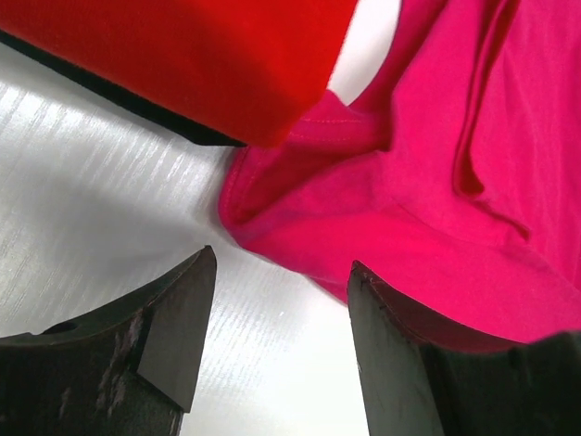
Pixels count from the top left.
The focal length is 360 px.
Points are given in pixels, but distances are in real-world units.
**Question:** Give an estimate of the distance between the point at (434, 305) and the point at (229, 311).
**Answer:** 15.4 centimeters.

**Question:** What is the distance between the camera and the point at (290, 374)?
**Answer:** 20.0 centimeters.

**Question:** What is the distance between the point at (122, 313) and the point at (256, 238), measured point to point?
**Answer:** 8.5 centimeters.

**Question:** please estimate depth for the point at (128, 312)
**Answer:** 9.2 centimeters.

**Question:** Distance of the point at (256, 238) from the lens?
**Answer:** 17.1 centimeters.

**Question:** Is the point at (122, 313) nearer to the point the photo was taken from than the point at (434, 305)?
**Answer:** Yes.

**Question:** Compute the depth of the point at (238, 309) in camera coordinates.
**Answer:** 17.7 centimeters.

